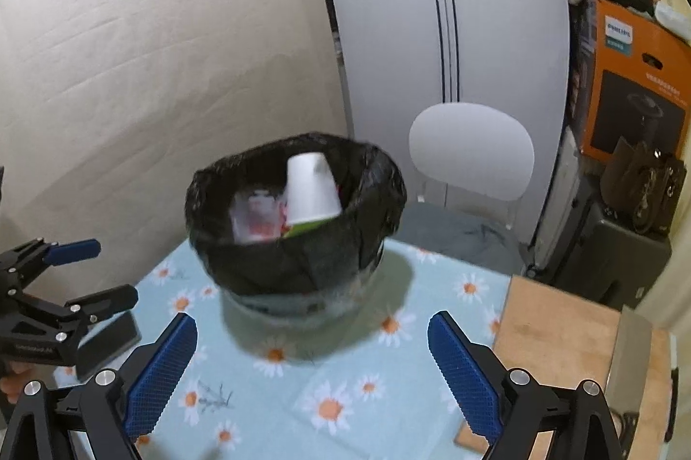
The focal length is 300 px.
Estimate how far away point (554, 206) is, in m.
0.936
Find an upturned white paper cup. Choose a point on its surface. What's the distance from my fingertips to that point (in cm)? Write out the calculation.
Where the fingertips would meet: at (310, 315), depth ≈ 12.9 cm
Upturned white paper cup: at (310, 188), depth ≈ 38.8 cm
Ahead = object depth − fingertip depth = 38.8 − 12.9 = 25.9 cm
Right of the fingertips ≈ 0.3 cm
Down from the fingertips ≈ -9.6 cm
Distance = √(ahead² + right² + down²) = √(25.9² + 0.3² + (-9.6)²) = 27.6 cm
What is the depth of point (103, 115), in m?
0.418
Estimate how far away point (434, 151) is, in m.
0.837
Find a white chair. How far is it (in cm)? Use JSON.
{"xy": [471, 149], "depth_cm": 76.4}
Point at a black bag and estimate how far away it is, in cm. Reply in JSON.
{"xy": [295, 265], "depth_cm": 27.1}
